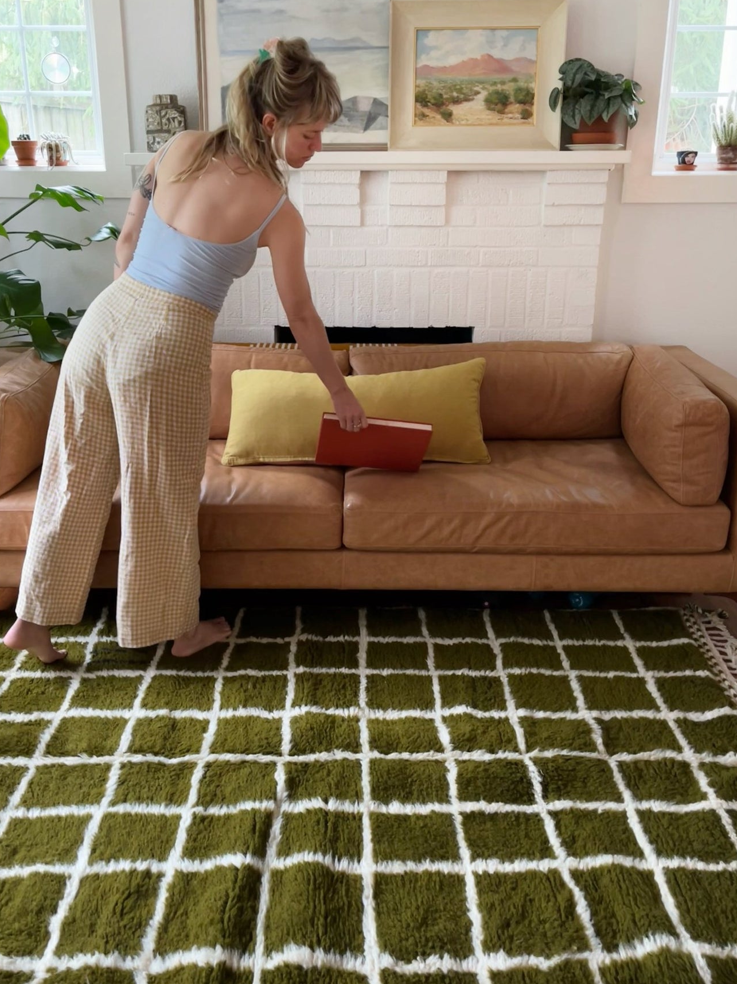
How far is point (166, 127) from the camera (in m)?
3.141
